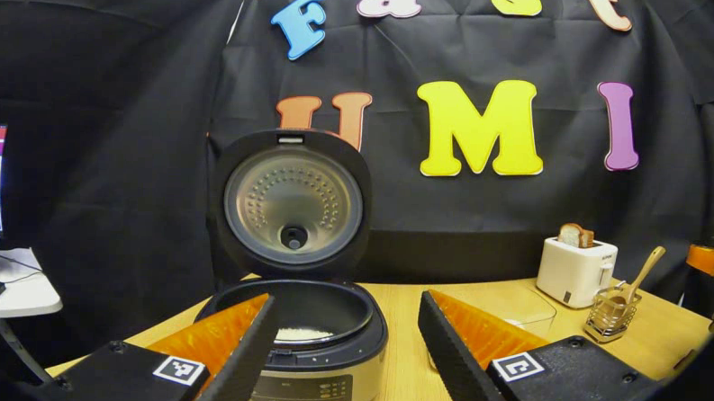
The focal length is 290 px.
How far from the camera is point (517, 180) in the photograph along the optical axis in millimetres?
632

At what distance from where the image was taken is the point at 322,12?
2.679 ft

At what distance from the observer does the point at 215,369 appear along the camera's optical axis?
7.4cm

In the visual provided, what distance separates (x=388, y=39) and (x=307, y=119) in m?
0.382

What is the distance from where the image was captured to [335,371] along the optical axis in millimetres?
207

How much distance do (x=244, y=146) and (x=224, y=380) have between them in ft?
1.036

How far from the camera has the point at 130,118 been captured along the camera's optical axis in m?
0.653

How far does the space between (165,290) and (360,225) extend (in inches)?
32.82

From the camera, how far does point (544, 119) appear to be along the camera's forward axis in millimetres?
587

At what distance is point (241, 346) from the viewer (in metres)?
0.094

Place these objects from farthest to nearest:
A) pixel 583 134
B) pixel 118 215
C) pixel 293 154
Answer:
1. pixel 118 215
2. pixel 583 134
3. pixel 293 154

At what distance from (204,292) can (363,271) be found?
63.2 cm

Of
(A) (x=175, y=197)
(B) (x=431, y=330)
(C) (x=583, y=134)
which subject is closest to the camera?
(B) (x=431, y=330)

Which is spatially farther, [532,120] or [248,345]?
[532,120]

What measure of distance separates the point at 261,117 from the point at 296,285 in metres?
0.697

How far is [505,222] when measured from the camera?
0.654 metres

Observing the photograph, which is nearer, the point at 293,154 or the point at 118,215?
the point at 293,154

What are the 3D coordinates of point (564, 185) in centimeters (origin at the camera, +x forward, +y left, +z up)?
(58.5, -53.1, 3.1)

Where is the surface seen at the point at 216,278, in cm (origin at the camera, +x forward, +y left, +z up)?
(93.9, 52.0, -34.1)

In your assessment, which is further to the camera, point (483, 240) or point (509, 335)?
point (483, 240)

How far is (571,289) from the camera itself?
45.8cm

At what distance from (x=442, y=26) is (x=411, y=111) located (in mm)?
332

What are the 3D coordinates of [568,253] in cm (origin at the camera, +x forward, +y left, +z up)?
(48.7, -46.0, -14.1)
